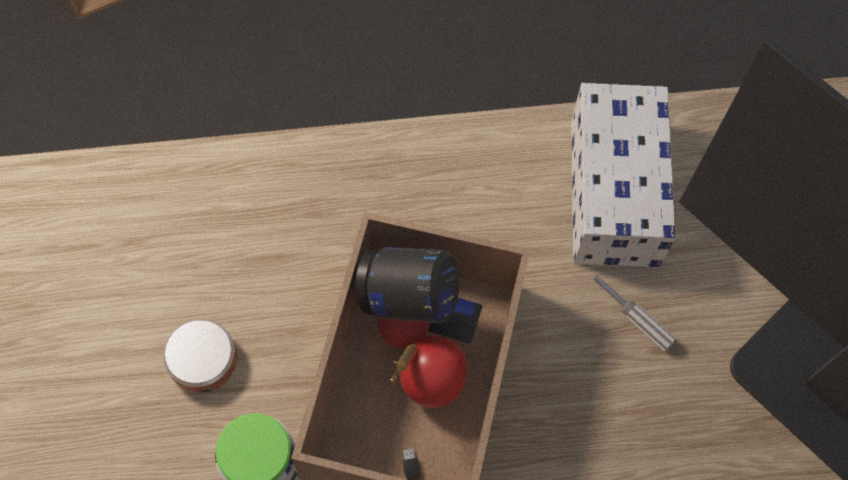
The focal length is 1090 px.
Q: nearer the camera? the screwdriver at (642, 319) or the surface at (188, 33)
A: screwdriver at (642, 319)
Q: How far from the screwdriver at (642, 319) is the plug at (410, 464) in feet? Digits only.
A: 1.1
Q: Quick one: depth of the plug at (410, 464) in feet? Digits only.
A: 4.2
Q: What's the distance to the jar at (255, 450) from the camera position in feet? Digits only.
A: 3.8
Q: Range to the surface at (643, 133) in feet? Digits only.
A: 4.5
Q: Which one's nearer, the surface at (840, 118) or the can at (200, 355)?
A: surface at (840, 118)
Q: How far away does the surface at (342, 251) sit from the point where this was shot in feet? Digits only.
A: 4.6
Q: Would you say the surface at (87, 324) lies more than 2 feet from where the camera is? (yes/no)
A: yes
